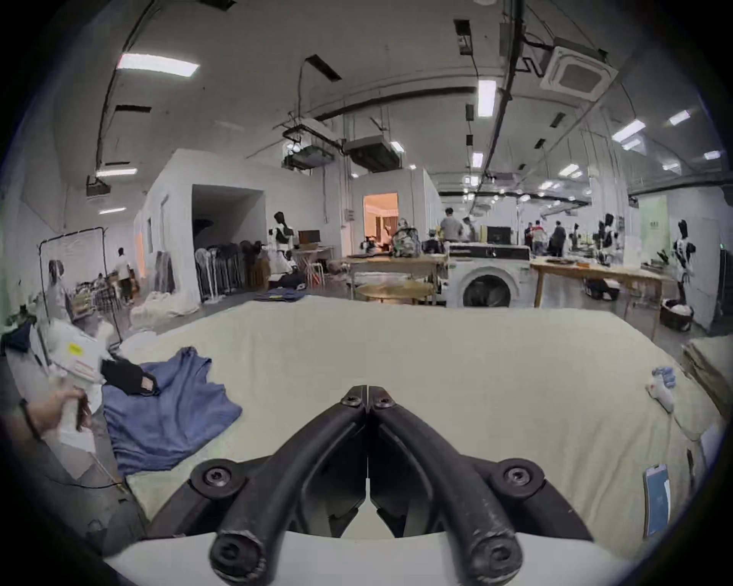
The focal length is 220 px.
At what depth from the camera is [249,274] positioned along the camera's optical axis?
4.68 metres

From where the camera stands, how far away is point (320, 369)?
1.749 ft

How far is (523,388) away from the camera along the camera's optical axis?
37.4cm

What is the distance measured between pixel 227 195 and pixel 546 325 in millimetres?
5963

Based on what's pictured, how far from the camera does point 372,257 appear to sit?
189.5 cm

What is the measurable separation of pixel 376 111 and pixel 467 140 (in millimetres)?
3889

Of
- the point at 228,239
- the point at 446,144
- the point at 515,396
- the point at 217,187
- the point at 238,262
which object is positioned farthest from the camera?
the point at 446,144

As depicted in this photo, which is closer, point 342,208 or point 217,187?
point 217,187

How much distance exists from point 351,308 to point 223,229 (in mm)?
6503

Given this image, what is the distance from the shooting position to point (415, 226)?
6.11 m

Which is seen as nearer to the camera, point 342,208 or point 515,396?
point 515,396

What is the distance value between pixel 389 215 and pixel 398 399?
6.77 metres

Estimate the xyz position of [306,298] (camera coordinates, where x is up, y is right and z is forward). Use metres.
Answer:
(-0.031, -0.346, 1.227)

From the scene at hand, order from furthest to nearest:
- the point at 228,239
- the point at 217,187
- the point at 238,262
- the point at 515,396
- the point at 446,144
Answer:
the point at 446,144, the point at 228,239, the point at 238,262, the point at 217,187, the point at 515,396

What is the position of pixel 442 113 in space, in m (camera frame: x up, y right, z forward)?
(5.898, 2.499, 5.221)

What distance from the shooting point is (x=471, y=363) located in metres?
0.51

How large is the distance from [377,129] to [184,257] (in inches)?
292.31

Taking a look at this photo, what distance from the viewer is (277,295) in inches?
46.24

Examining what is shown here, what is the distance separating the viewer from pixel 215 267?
382.6 centimetres

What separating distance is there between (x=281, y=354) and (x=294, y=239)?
5515 millimetres

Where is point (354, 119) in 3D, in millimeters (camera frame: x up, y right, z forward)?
(5488, -378, 5408)

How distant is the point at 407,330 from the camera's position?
75.7cm

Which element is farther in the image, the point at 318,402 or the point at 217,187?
the point at 217,187
